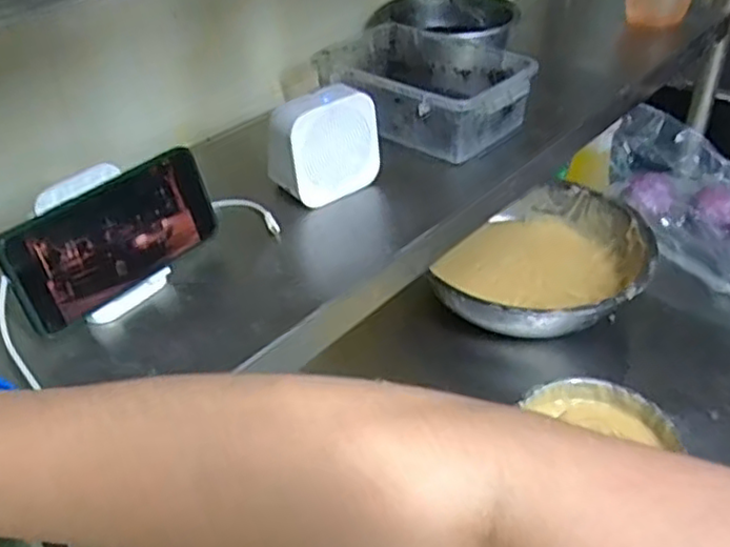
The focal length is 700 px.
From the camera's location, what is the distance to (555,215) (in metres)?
1.061

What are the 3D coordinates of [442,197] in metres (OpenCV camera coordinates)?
(0.073, -0.072, 0.660)

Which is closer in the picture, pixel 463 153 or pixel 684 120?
pixel 463 153

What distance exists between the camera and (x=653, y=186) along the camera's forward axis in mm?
1179

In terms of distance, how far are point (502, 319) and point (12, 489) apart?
0.688m

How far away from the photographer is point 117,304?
0.518 meters

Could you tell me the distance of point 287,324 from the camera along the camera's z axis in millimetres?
505

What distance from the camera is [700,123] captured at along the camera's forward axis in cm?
119.0

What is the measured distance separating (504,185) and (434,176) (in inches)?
2.70

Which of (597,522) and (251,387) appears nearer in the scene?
(597,522)

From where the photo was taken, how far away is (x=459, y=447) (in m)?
0.214

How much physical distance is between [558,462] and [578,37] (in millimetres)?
1221

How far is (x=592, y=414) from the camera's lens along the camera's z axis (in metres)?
0.742

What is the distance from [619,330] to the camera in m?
0.935

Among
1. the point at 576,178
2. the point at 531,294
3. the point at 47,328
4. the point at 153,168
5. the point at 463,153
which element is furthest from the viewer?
the point at 576,178

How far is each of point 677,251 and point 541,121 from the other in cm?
39.2

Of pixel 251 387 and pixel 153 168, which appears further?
pixel 153 168

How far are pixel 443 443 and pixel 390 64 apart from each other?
70.5 centimetres

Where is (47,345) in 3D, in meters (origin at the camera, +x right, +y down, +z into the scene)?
(-0.224, 0.051, 0.493)

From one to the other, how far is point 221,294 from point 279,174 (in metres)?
0.144

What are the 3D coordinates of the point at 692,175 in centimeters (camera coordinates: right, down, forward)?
(54.3, -16.3, 115.8)

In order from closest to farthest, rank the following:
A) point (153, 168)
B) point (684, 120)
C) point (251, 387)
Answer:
point (251, 387)
point (153, 168)
point (684, 120)

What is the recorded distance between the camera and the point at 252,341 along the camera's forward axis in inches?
19.38
